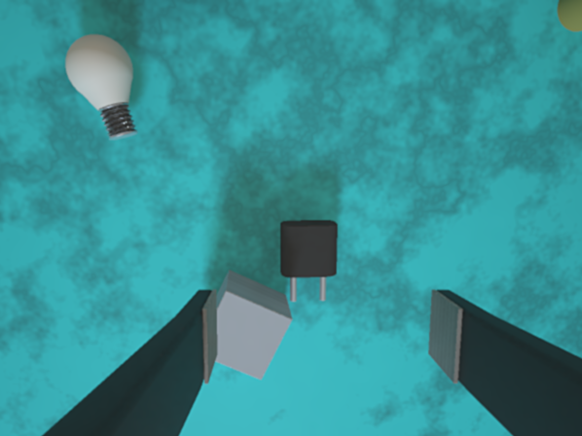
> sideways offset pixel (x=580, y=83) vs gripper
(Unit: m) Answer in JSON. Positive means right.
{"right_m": 0.176}
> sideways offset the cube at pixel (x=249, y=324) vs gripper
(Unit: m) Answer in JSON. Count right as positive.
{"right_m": -0.031}
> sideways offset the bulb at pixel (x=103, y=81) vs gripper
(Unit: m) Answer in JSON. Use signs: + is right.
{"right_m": -0.106}
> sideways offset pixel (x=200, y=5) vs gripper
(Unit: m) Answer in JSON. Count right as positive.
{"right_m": -0.060}
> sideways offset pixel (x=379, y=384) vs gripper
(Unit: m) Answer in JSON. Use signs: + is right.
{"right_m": 0.057}
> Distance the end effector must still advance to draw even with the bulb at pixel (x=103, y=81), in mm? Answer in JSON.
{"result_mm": 84}
